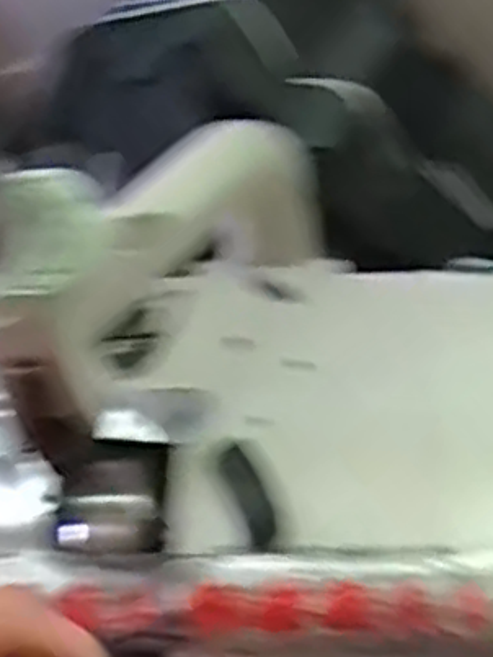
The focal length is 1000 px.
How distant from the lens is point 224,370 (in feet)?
1.826

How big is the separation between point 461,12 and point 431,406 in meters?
0.252

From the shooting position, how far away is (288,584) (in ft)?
1.596

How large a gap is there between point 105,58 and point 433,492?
30.0cm

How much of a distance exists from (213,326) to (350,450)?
104mm

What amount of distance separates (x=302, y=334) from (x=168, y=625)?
0.576ft

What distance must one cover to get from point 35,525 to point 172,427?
86 millimetres

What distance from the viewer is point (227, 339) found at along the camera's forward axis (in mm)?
562

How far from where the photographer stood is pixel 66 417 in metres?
0.461

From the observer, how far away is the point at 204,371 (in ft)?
1.823

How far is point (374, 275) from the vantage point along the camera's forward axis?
586mm

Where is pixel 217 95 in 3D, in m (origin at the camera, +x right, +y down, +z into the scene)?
(-0.015, -0.127, 0.548)

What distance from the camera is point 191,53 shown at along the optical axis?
0.540 metres

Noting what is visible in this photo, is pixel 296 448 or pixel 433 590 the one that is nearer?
pixel 433 590

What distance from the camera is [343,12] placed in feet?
1.908

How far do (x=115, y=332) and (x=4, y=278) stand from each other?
19.7 centimetres

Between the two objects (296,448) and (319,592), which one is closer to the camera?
(319,592)

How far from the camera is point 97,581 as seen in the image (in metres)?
0.495

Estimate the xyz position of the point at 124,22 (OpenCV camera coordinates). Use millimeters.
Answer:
(-70, -176, 576)

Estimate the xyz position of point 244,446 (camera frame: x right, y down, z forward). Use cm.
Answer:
(-0.1, 6.1, 52.0)
